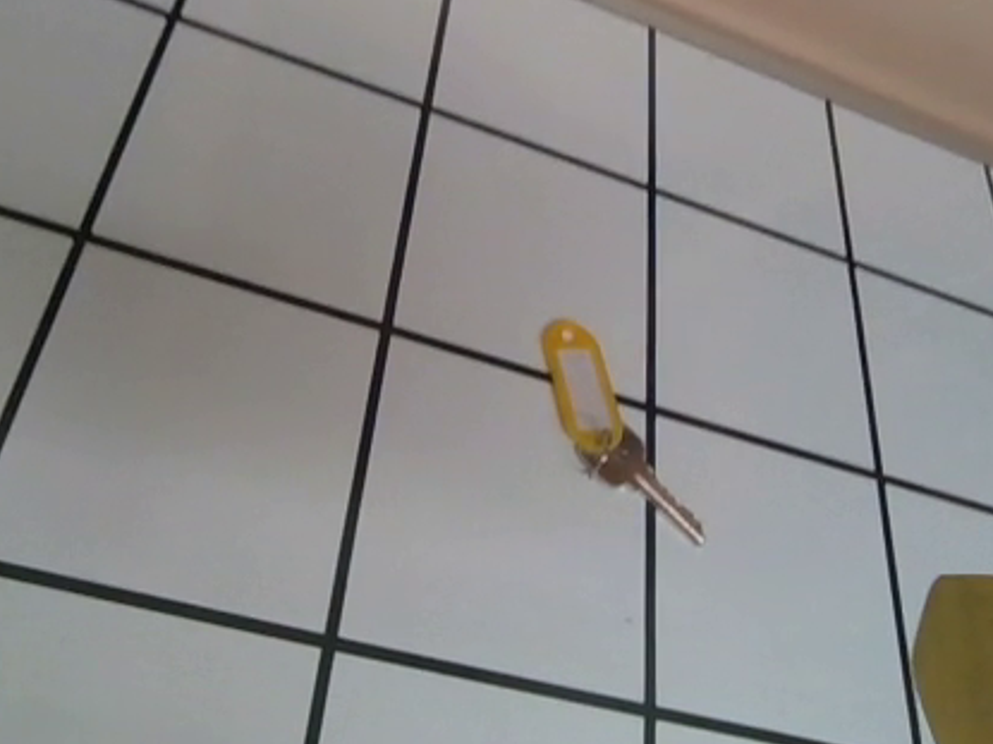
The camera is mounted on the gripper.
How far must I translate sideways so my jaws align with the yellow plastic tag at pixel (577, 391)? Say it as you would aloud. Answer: Right by five centimetres
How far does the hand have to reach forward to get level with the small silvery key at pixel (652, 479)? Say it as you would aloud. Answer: Nineteen centimetres
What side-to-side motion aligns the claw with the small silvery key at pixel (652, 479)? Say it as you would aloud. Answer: Right by seven centimetres
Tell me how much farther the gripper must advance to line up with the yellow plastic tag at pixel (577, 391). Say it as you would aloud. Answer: Twenty-one centimetres
